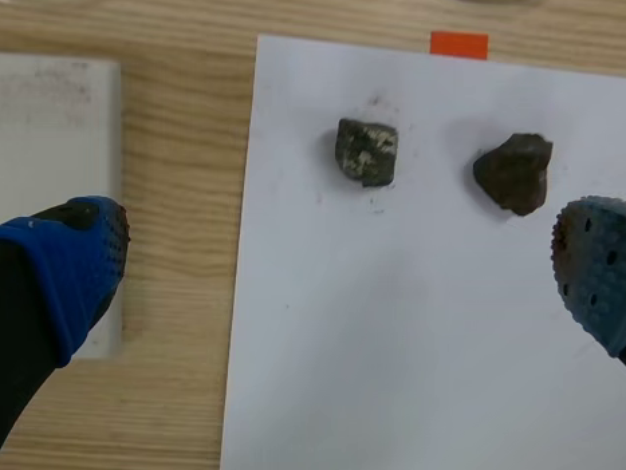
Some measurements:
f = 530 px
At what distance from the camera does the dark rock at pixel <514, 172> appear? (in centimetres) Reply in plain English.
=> The camera is 17.3 cm from the dark rock at pixel <514, 172>.
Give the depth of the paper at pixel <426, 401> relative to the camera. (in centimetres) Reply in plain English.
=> It's 20.7 cm away.
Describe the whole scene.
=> A white sheet of paper lies on a light wood-grain surface, holding a speckled grey-green rock and a smoother dark brown rock, with a few dark specks of debris around. A pale, flat slab with reddish smudges is on the left, and a small orange-red patch shows at the paper's top edge. Two gripper fingers with textured blue tips come in from the sides.
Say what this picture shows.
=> Two small dark rocks sit on a sheet of white paper on a wooden surface, with the gripper's fingers reaching in from the left and right edges.
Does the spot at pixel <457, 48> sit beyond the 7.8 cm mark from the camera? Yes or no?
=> yes
